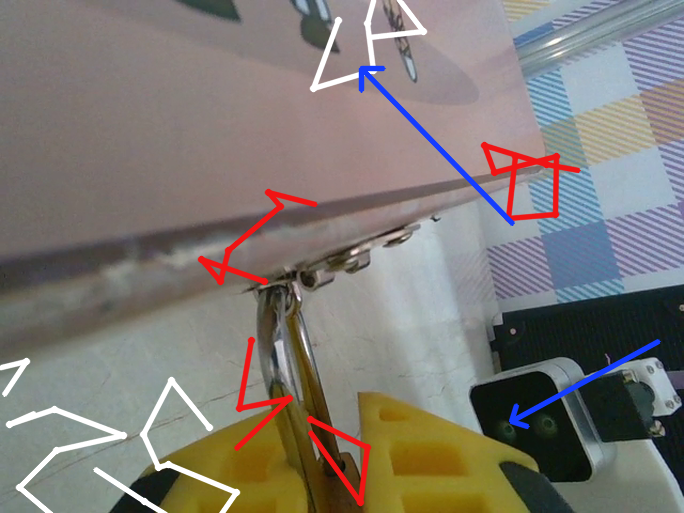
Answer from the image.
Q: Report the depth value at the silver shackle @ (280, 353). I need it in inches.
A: 2.5
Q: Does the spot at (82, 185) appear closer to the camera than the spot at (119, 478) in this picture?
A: Yes
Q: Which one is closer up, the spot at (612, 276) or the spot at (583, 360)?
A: spot at (583, 360)
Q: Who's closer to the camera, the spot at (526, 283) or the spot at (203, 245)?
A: spot at (203, 245)
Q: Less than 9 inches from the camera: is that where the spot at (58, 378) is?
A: Yes
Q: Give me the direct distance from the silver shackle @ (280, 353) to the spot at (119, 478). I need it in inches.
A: 3.1
